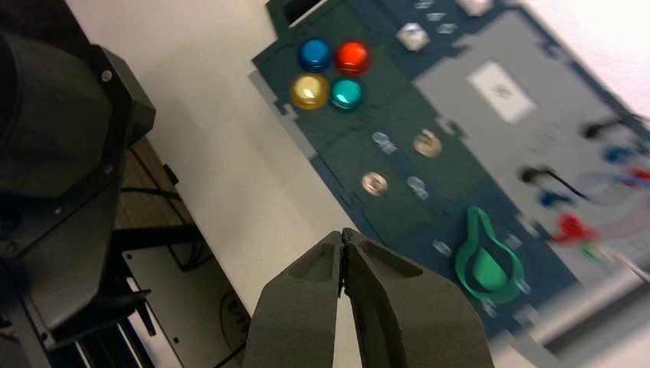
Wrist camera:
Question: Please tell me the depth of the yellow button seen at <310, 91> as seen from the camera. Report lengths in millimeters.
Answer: 281

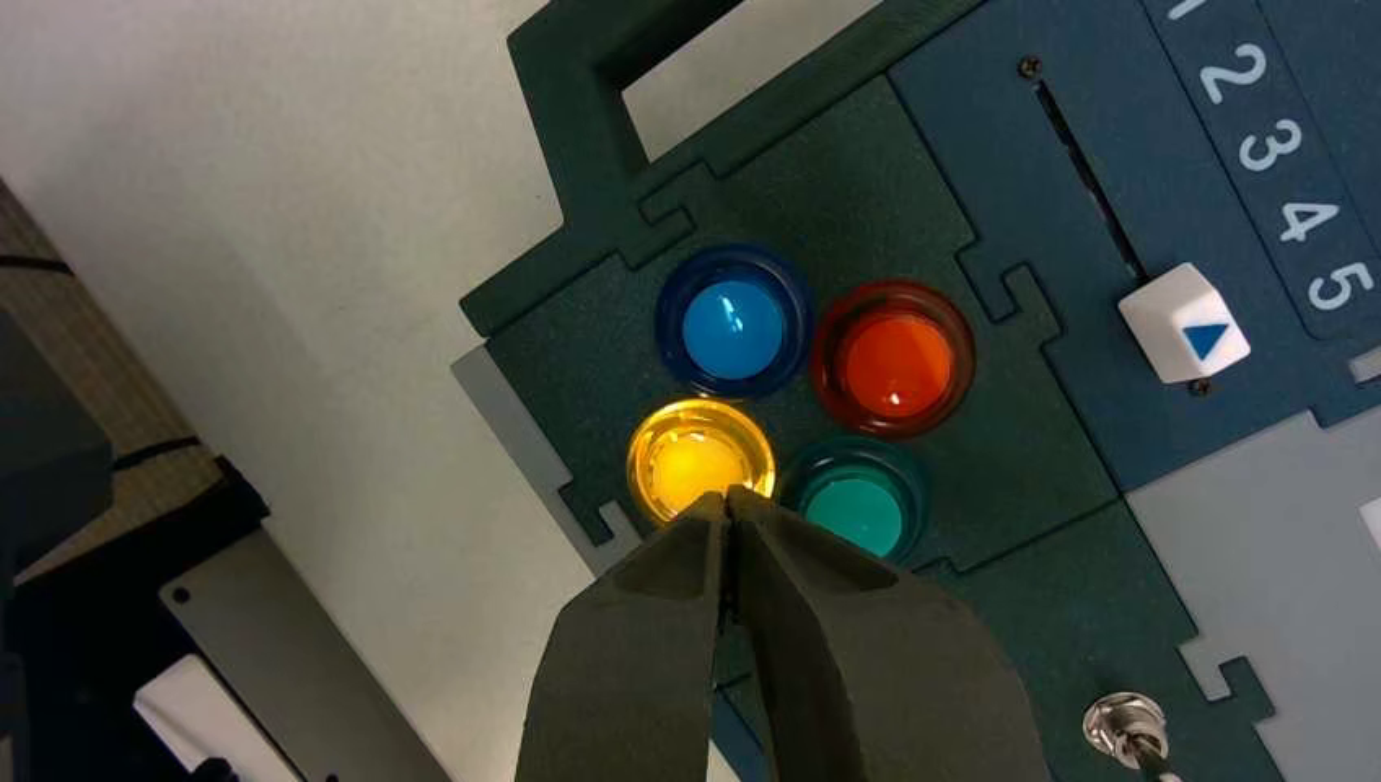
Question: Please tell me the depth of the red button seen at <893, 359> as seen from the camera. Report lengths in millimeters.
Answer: 136

